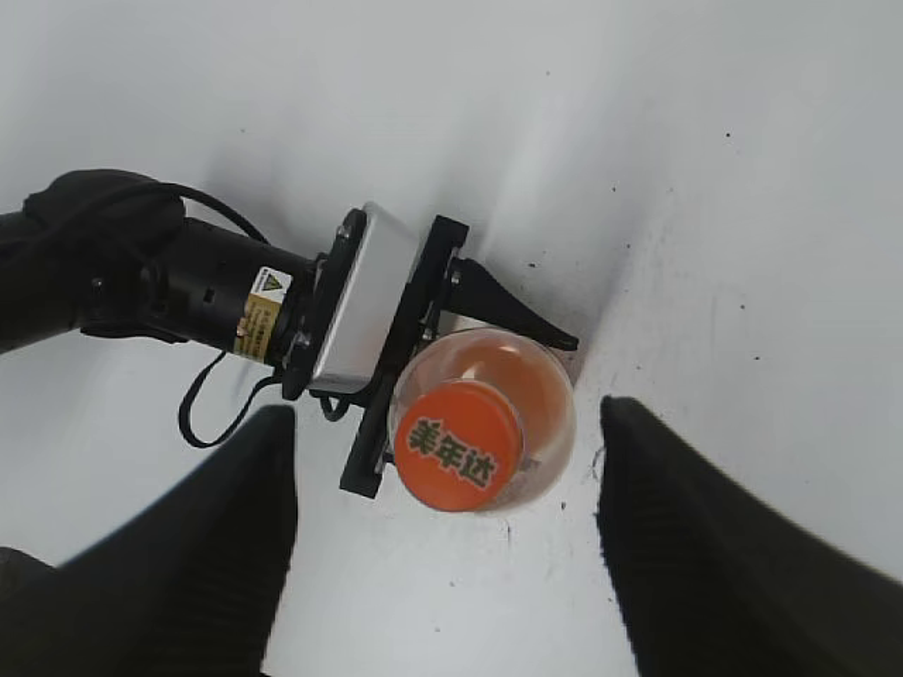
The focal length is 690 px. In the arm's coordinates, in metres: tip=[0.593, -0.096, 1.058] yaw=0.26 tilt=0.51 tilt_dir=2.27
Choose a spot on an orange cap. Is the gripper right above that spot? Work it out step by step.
Orange cap: at (459, 443)
Going straight down, the gripper lands at: (490, 421)
Offset right in the image ≈ -0.008 m
Offset up in the image ≈ -0.005 m
Image right, in the arm's axes = (cos(yaw), sin(yaw)) = (cos(0.26), sin(0.26)) = (0.966, 0.257)
Image up, in the arm's axes = (-sin(yaw), cos(yaw)) = (-0.257, 0.966)
Move = offset right * image right + offset up * image up = -0.008 * (0.966, 0.257) + (-0.005) * (-0.257, 0.966) = (-0.006, -0.007) m
Goal = tip + move = (0.593, -0.096) + (-0.006, -0.007) = (0.587, -0.103) m
Length of the move = sqrt((-0.006)^2 + (-0.007)^2) = 0.009 m
Lined up (within 0.02 m)? 0.009 < 0.02, so yes
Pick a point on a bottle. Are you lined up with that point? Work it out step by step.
Bottle: at (481, 409)
Going straight down, the gripper lands at: (490, 421)
Offset right in the image ≈ -0.001 m
Offset up in the image ≈ 0.002 m
Image right, in the arm's axes = (cos(yaw), sin(yaw)) = (cos(0.26), sin(0.26)) = (0.966, 0.257)
Image up, in the arm's axes = (-sin(yaw), cos(yaw)) = (-0.257, 0.966)
Move = offset right * image right + offset up * image up = -0.001 * (0.966, 0.257) + 0.002 * (-0.257, 0.966) = (-0.001, 0.002) m
Goal = tip + move = (0.593, -0.096) + (-0.001, 0.002) = (0.592, -0.094) m
Length of the move = sqrt((-0.001)^2 + 0.002^2) = 0.002 m
Lined up (within 0.02 m)? 0.002 < 0.02, so yes
